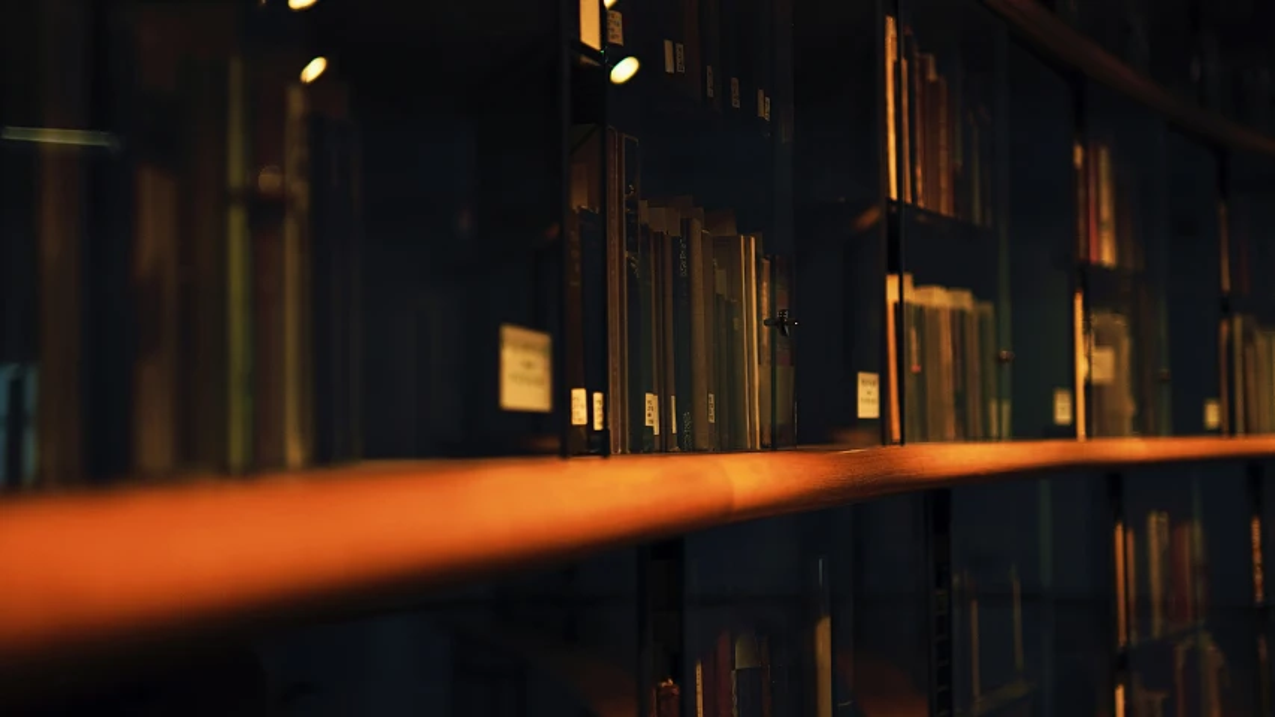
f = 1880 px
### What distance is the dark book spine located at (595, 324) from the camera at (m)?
2.06

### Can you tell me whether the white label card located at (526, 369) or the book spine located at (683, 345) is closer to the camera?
white label card

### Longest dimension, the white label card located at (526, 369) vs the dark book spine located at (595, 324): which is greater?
dark book spine

